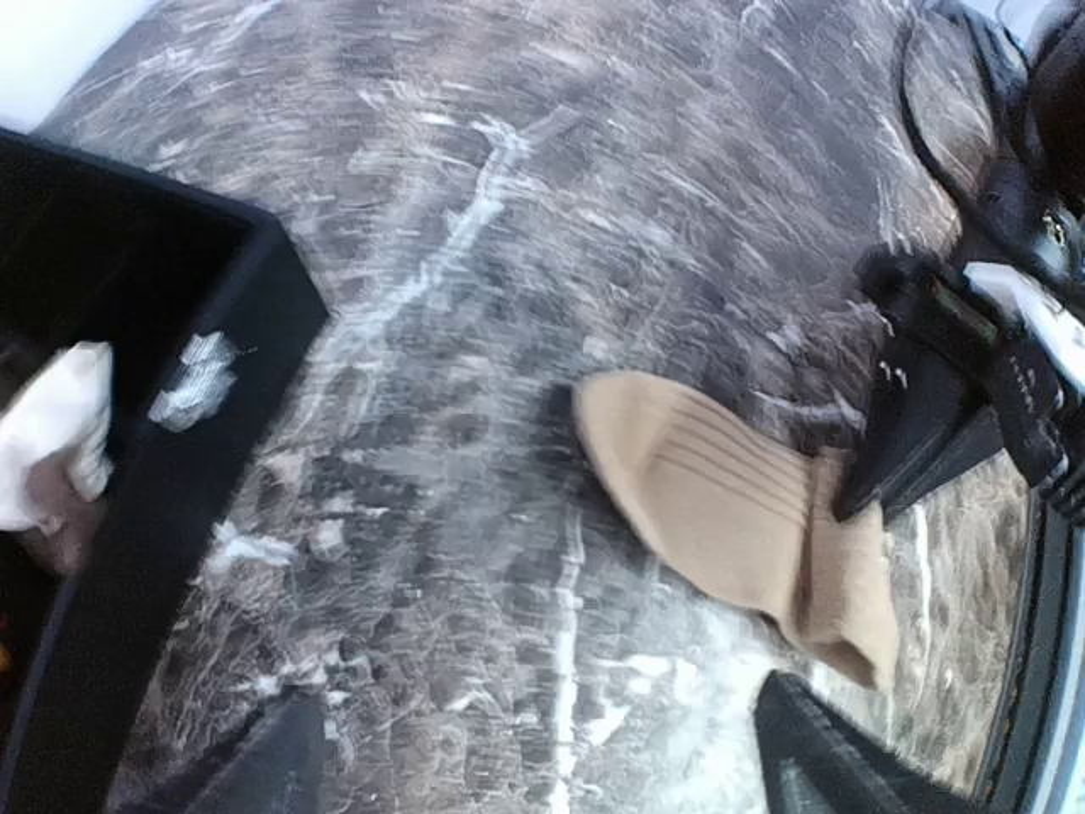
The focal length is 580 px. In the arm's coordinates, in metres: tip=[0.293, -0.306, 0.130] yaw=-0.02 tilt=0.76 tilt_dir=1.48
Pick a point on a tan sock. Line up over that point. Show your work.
Tan sock: at (729, 504)
Where the gripper would land: (519, 658)
Error right in the picture ≈ 0.083 m
Error up in the picture ≈ 0.057 m
Picture right, in the arm's axes = (cos(yaw), sin(yaw)) = (cos(-0.02), sin(-0.02)) = (1.000, -0.020)
Picture up, in the arm's axes = (-sin(yaw), cos(yaw)) = (0.020, 1.000)
Move = error right × picture right + error up × picture up = 0.083 × (1.000, -0.020) + 0.057 × (0.020, 1.000) = (0.084, 0.055) m
New position = tip + move = (0.293, -0.306) + (0.084, 0.055) = (0.377, -0.251) m
Distance to move = √(0.084² + 0.055²) = 0.100 m
Already lined up (within 0.02 m)? 0.100 ≥ 0.02, so no
